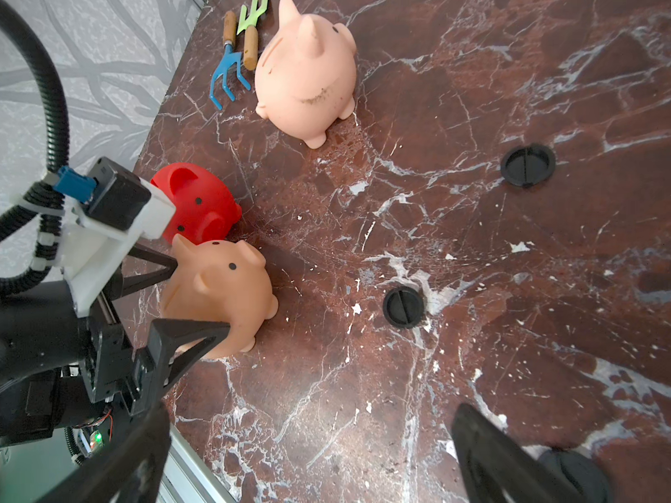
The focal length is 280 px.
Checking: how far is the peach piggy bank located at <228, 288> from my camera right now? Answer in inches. 10 inches, roughly.
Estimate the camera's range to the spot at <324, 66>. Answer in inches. Depth: 11 inches.
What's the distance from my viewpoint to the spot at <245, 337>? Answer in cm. The depth is 27 centimeters.
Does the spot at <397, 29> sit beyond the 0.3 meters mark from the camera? Yes.
